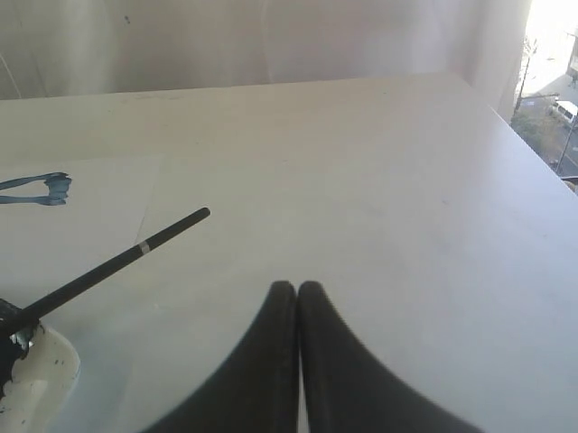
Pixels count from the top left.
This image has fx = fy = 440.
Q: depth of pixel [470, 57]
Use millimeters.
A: ~754 millimeters
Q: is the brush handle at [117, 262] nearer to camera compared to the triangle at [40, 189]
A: yep
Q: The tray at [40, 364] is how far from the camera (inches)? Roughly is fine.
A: ~12 inches
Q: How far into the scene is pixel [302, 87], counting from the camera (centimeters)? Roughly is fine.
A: ~73 centimeters
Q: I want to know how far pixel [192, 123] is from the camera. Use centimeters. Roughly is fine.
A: ~62 centimeters
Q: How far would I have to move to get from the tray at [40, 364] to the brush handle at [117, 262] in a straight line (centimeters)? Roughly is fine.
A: ~8 centimeters
